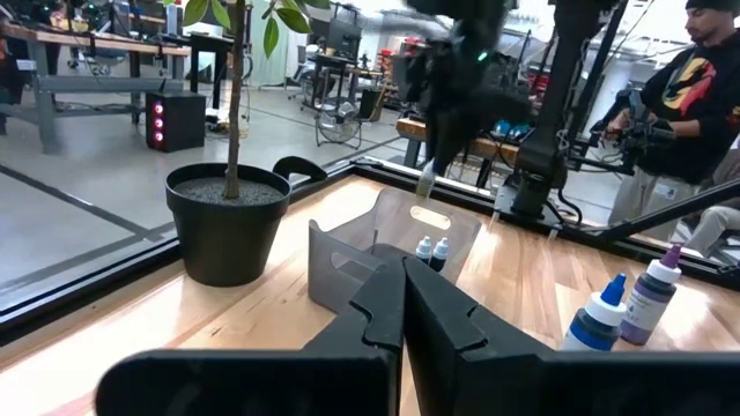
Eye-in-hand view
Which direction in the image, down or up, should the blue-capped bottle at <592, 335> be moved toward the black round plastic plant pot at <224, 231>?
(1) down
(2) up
2

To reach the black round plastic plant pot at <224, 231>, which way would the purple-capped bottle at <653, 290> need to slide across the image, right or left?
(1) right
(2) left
2

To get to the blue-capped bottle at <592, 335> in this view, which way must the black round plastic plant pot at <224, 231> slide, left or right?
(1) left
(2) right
2

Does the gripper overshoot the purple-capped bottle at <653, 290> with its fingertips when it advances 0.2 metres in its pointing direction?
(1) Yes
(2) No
2

